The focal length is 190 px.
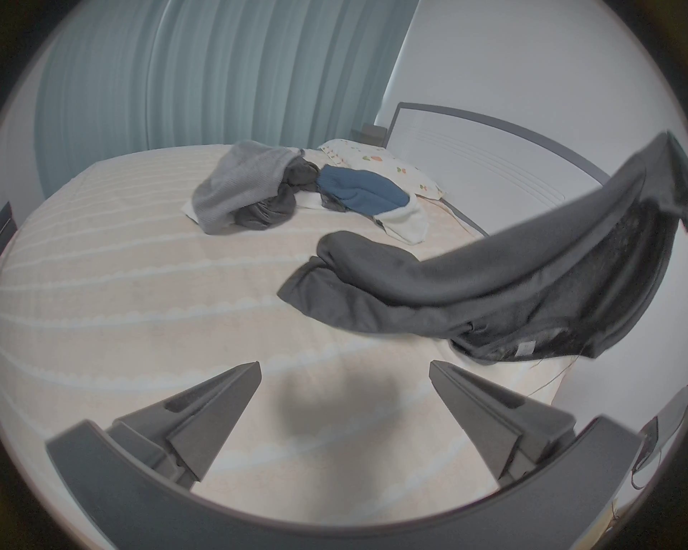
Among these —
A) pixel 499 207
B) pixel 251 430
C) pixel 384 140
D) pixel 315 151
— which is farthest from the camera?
pixel 384 140

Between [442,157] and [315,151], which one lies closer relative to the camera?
[442,157]

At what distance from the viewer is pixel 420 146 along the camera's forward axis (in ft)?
2.740

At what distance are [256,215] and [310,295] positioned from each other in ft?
0.573

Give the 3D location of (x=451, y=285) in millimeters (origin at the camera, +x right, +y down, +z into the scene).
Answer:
(115, 11, 179)

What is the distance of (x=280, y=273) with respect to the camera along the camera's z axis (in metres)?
0.250

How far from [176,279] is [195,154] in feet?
2.625

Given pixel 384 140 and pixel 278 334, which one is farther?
pixel 384 140

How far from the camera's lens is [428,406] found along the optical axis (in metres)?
0.163

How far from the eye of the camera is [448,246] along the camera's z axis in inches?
18.01

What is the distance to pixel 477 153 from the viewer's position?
56.7 cm

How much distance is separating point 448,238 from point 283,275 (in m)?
0.481

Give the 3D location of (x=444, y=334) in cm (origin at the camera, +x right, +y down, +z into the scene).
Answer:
(13.1, 7.8, 21.7)

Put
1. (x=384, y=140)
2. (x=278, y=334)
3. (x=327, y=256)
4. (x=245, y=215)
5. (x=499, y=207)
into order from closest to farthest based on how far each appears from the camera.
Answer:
1. (x=278, y=334)
2. (x=327, y=256)
3. (x=245, y=215)
4. (x=499, y=207)
5. (x=384, y=140)

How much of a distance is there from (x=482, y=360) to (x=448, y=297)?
0.430ft

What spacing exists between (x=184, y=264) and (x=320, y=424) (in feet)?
0.855

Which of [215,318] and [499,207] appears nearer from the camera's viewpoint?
[215,318]

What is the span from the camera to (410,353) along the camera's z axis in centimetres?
20.8

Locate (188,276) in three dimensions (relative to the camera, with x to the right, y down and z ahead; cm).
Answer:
(-20.3, 0.2, 20.1)

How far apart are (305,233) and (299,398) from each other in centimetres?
26.7

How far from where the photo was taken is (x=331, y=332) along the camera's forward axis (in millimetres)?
206

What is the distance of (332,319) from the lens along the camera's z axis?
0.214 m

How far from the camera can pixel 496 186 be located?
1.718 feet
